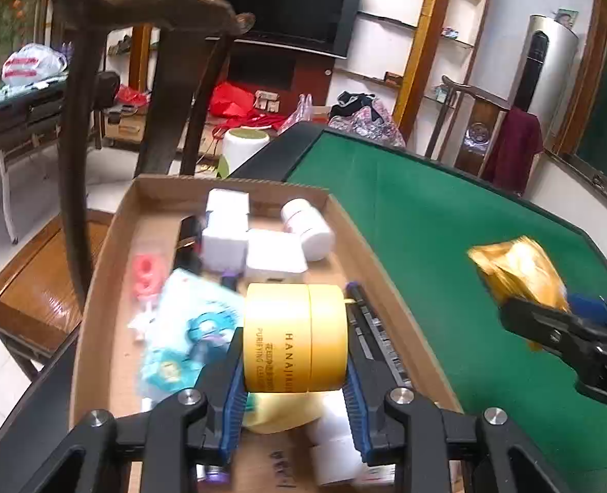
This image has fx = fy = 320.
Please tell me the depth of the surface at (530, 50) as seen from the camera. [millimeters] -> About 1327 mm.
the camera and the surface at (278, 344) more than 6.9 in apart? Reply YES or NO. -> NO.
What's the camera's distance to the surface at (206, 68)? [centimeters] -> About 49.2 cm.
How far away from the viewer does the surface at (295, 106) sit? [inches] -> About 86.7 in.
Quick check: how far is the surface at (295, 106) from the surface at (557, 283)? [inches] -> About 92.0 in.
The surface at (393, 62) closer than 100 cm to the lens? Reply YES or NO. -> NO.
